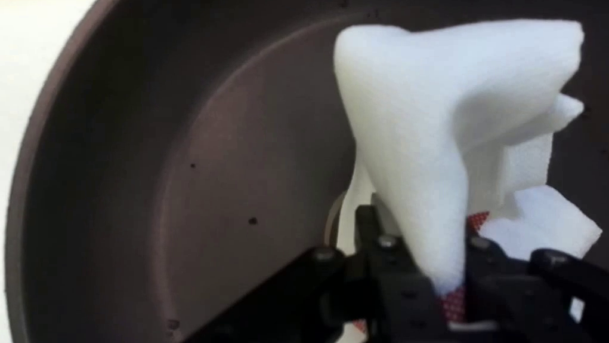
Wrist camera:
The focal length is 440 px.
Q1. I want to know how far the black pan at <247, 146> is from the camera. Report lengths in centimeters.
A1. 22.5 centimeters

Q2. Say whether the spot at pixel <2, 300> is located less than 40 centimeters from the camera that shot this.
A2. yes

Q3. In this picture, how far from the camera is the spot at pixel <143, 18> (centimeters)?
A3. 19.7 centimeters

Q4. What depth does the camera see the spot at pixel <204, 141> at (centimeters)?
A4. 22.9 centimeters

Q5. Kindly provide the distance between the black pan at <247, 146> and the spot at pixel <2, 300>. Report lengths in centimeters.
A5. 16.4 centimeters

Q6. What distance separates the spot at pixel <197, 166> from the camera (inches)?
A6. 9.0 inches

